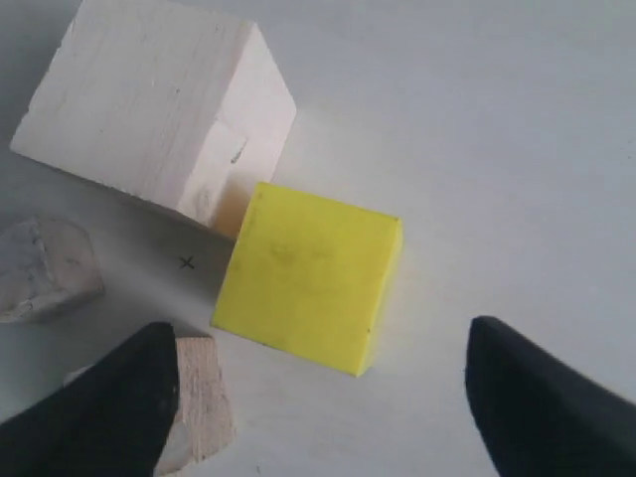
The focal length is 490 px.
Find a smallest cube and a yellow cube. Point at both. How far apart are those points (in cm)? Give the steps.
Smallest cube: at (50, 272), depth ≈ 22.8 cm
Yellow cube: at (312, 262), depth ≈ 18.2 cm
Difference across the image ≈ 12.2 cm
Depth difference = 22.8 − 18.2 = 4.6 cm
Straight-line distance = √(difference across the image² + depth difference²) = √(12.2² + 4.6²) = 13.0 cm
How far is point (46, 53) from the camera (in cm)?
30.3
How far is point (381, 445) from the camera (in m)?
0.22
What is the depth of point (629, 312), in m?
0.21
